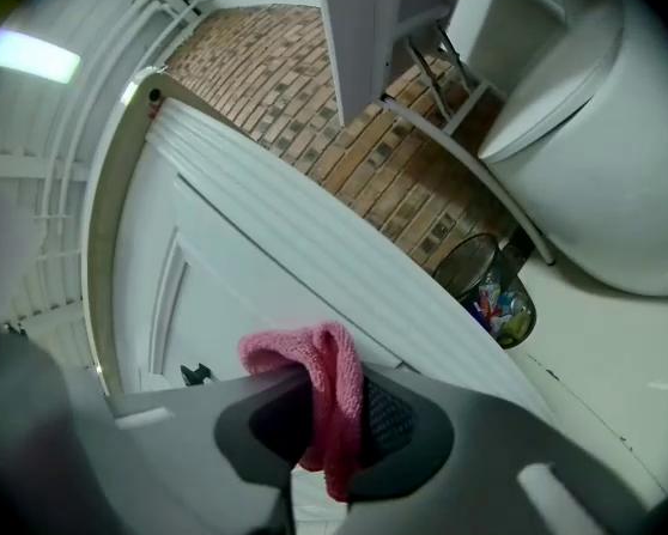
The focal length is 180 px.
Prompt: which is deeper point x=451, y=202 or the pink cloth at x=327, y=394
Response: Point x=451, y=202

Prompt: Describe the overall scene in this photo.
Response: A gripper holds a piece of pink fabric in front of a white door with a wide white frame, all seen through a strongly curved wide-angle lens. Beyond the door frame there is a brick-patterned wall, a dark bin with rubbish in it and a large rounded white object. White pipes or rails and a bright light are visible on the left.

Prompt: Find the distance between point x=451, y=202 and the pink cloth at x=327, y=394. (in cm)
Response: 62.1 cm

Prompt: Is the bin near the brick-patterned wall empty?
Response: No, it has rubbish in it.

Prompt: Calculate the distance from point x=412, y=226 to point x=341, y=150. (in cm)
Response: 33.2 cm

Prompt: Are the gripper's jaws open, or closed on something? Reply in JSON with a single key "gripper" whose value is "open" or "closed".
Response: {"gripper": "closed"}

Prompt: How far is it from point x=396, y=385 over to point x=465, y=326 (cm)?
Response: 6.4 cm

